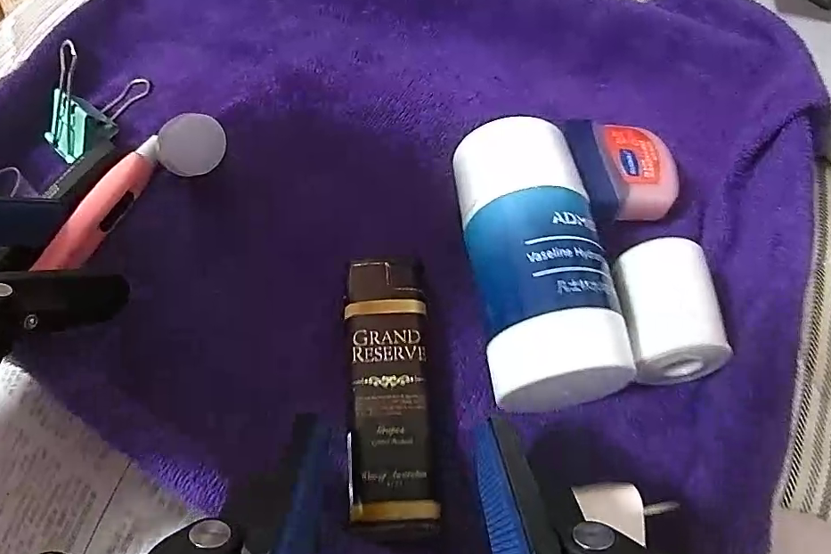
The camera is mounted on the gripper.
Would you say the brown bottle seen at (388, 443) is wider than 10 millimetres? Reply YES or NO. YES
How far away from the viewer does the brown bottle seen at (388, 443) sit? A rough figure will do. Reply in plain English. Roughly 134 millimetres.
Of the white roll seen at (660, 278) and the towel seen at (344, 69), which lies nearer to the camera? Reply in plain English. The white roll, I think.
